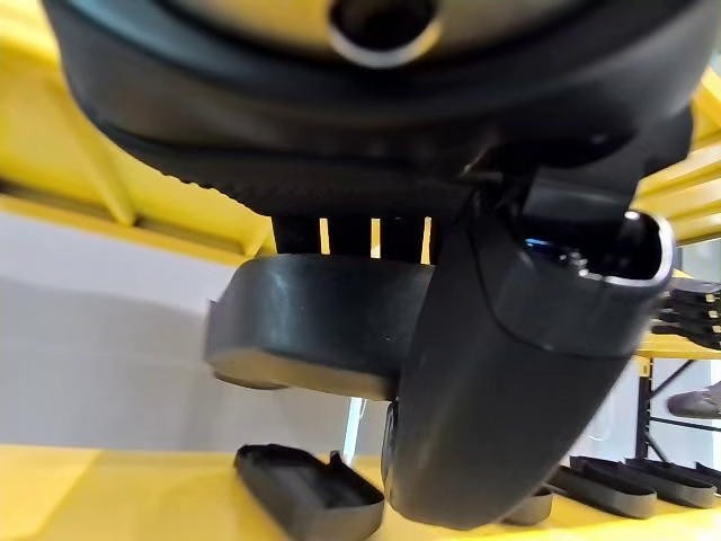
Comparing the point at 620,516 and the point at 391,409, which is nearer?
the point at 391,409

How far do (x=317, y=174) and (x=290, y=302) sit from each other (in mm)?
41

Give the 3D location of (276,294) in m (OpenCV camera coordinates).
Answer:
(-0.027, 0.003, 0.091)

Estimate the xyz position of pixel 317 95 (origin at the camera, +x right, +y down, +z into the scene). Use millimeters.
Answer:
(-9, -27, 49)

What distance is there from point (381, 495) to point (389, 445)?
45 millimetres

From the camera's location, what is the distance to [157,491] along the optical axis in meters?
0.104

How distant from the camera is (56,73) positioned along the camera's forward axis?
12.9cm

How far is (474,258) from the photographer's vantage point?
2.37 inches

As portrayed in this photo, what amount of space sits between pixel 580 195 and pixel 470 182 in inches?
0.70

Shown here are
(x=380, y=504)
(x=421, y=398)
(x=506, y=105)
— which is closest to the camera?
(x=506, y=105)

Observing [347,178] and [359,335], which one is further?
[359,335]

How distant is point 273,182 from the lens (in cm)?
6.3

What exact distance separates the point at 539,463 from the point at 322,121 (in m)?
0.077

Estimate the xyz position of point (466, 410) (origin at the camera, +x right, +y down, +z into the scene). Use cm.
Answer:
(1.7, 2.4, 6.5)

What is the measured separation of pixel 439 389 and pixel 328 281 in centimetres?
4.2

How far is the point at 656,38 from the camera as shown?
0.043m

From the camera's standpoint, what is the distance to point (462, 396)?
0.211ft

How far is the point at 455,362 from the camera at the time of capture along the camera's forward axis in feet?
0.210

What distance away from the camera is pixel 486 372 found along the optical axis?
0.061 meters

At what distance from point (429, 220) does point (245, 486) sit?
0.103 m

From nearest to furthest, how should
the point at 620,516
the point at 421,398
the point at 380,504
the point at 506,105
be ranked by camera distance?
the point at 506,105 < the point at 421,398 < the point at 380,504 < the point at 620,516

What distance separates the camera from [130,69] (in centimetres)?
4.9

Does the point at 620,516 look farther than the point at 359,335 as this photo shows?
Yes
